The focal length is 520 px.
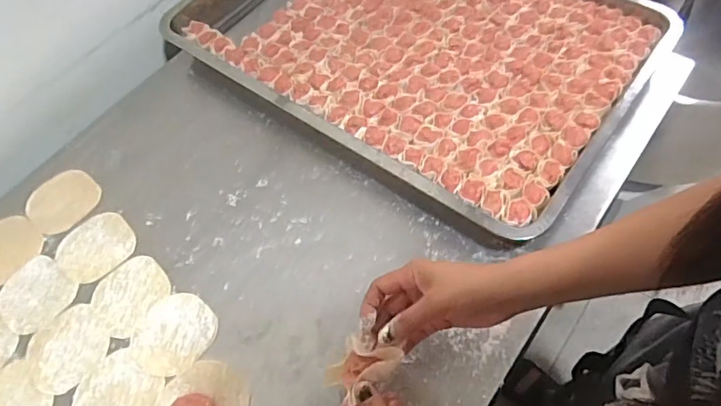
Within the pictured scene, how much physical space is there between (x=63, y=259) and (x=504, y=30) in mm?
593

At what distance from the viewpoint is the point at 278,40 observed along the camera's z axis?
70.0 cm

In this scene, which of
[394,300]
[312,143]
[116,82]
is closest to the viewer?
[394,300]

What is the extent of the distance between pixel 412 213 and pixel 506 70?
8.52 inches

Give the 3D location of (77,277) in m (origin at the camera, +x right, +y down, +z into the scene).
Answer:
(-0.306, 0.080, 0.593)

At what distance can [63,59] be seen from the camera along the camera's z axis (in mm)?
712

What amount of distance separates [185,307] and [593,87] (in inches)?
20.36

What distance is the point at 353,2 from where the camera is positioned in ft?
2.38

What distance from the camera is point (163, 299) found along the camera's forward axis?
1.863ft

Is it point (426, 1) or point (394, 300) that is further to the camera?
point (426, 1)

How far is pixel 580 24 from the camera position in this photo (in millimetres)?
639

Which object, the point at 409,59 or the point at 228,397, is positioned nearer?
the point at 228,397

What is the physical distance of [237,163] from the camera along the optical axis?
651mm

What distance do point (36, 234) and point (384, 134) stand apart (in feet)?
1.38

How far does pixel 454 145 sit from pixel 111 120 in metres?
0.48

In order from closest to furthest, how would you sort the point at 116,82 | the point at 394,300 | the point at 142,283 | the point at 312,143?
the point at 394,300, the point at 142,283, the point at 312,143, the point at 116,82

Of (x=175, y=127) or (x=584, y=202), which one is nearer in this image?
(x=584, y=202)

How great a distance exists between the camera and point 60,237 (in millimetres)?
627

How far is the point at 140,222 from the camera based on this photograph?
0.62 meters

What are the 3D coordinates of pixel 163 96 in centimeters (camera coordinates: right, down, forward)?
(-27.4, -15.0, 74.9)

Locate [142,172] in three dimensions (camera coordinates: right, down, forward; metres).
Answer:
(-0.271, -0.039, 0.672)

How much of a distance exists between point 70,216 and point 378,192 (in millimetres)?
364

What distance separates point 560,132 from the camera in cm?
56.9
